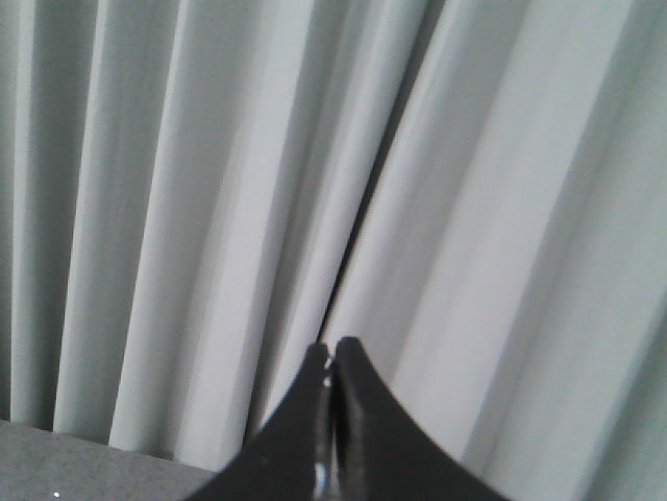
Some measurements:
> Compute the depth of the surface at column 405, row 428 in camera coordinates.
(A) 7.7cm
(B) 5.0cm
(A) 7.7cm
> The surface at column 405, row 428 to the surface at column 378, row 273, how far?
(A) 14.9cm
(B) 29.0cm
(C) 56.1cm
(C) 56.1cm
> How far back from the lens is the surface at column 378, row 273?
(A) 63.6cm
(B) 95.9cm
(A) 63.6cm
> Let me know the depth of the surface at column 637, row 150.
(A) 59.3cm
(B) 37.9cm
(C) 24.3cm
(A) 59.3cm
